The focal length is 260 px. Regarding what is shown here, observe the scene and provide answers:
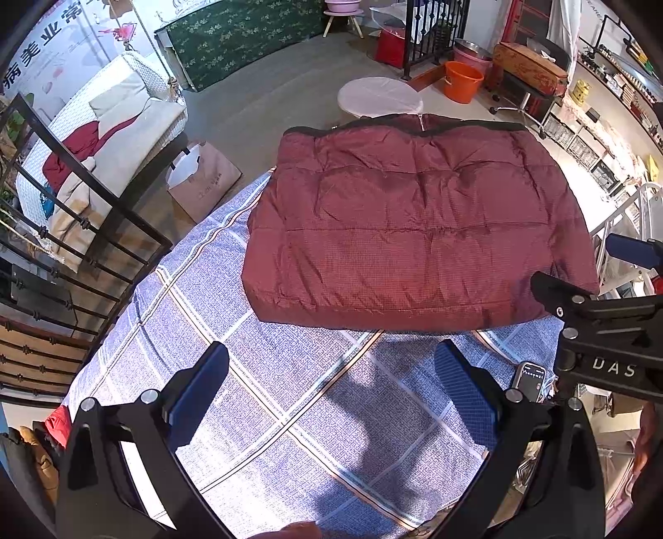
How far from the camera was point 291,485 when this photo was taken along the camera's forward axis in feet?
0.851

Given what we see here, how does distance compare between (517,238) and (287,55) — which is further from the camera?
(287,55)

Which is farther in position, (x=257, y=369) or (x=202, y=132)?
(x=202, y=132)

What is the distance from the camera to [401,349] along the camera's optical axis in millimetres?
323

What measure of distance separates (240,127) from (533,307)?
59.21 inches

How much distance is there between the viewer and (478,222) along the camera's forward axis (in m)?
0.240

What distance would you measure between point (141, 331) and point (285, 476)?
355mm

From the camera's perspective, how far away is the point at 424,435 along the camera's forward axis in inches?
10.65

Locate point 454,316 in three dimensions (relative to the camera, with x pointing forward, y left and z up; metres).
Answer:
(0.243, -0.129, -0.049)

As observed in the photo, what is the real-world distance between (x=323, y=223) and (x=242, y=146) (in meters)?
1.138

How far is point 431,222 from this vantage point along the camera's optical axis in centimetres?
25.6

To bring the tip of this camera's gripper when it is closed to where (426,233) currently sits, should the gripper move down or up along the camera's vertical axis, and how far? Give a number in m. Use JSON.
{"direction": "up", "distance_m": 0.073}

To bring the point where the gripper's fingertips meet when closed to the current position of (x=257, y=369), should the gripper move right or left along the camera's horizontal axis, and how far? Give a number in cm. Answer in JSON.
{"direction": "left", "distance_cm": 10.5}

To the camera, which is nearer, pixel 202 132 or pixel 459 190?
pixel 459 190

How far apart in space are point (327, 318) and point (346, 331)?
60 mm

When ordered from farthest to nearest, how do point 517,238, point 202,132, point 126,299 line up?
point 202,132
point 126,299
point 517,238

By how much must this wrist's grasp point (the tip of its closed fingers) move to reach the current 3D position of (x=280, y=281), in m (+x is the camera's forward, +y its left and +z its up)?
(0.167, 0.060, 0.021)

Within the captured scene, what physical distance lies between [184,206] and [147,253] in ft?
1.072

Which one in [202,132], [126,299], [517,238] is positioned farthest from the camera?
[202,132]

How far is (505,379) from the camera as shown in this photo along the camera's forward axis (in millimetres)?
273

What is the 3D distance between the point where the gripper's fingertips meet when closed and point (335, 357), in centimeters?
21.4

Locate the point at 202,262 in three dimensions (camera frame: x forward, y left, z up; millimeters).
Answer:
(399, 221, 13)

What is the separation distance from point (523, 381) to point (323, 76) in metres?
1.840

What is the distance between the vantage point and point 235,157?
113.1 cm

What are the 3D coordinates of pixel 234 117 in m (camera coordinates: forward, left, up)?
(1.261, 0.584, 0.921)

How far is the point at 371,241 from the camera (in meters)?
0.267

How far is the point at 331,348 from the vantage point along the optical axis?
1.089 ft
